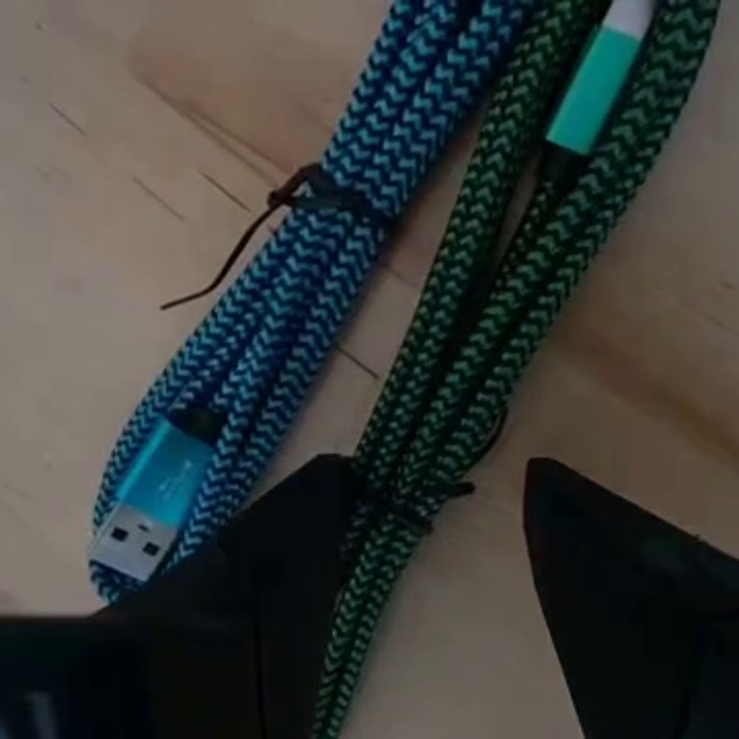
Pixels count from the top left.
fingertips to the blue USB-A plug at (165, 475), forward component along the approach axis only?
Roughly 1.1 cm.
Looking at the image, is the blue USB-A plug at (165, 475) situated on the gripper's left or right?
Left, as far as I can tell.
